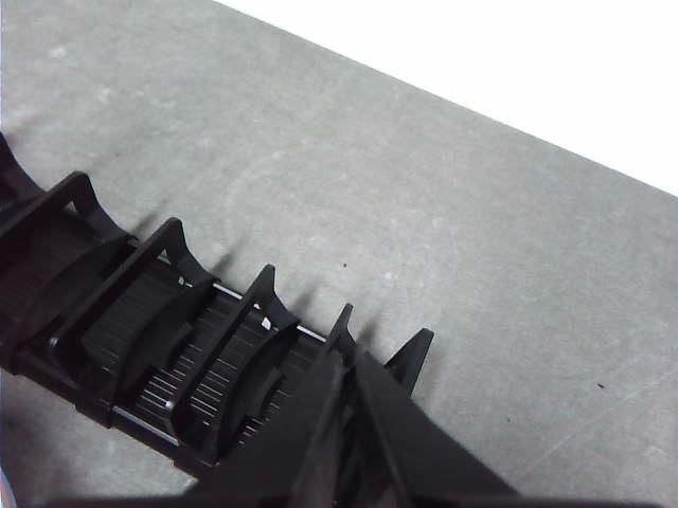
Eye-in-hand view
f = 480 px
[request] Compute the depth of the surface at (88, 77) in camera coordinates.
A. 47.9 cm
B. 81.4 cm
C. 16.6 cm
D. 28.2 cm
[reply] A
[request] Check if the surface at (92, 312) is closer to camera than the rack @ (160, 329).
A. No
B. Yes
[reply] B
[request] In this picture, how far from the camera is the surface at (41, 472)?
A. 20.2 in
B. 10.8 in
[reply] B
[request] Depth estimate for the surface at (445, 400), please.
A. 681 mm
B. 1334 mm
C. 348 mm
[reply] C
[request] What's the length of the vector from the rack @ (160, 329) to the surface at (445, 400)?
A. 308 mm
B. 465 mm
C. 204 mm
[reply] C
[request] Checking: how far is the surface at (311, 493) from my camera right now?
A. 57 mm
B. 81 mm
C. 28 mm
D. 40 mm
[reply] B
